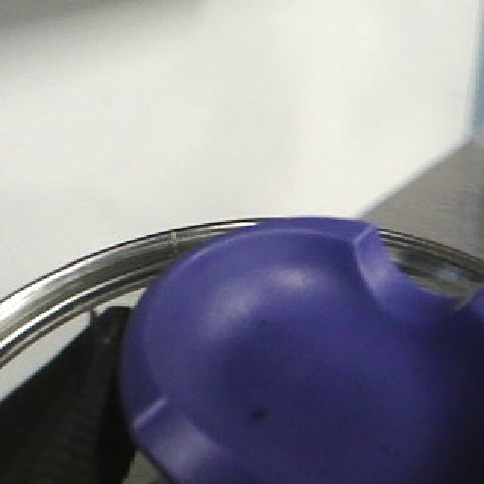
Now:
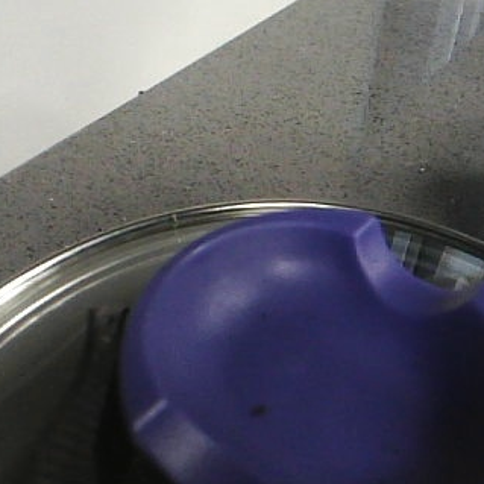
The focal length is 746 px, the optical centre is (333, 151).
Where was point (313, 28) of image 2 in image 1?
[403, 218]
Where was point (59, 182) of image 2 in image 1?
hidden
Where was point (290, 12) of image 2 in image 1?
[384, 205]
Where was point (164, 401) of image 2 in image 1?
on the gripper
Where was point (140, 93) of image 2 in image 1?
hidden
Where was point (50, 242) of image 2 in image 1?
hidden
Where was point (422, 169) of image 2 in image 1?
out of view
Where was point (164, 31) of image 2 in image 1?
hidden
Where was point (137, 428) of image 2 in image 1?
on the gripper
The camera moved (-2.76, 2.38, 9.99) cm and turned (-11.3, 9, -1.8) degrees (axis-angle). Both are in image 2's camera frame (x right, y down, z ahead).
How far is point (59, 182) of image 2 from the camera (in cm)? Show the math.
Same point in image 1: hidden, so can't triangulate
Depth by eye ≈ 41.8 cm
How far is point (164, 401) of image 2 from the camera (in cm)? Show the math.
Same point in image 1: it moves with the camera, so can't triangulate
Depth by eye ≈ 10.0 cm
